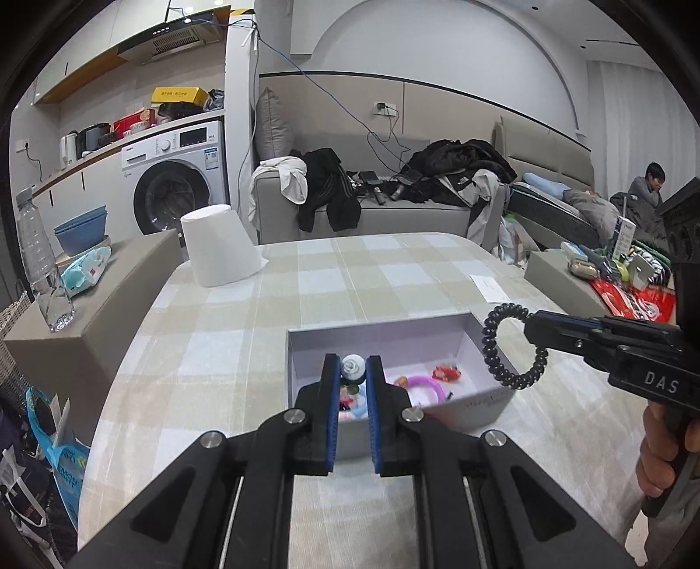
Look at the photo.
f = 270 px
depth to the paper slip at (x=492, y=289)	41.4 centimetres
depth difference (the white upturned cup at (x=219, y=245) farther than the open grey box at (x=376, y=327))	14.7 centimetres
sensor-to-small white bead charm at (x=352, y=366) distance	11.7 centimetres
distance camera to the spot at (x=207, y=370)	26.0 centimetres
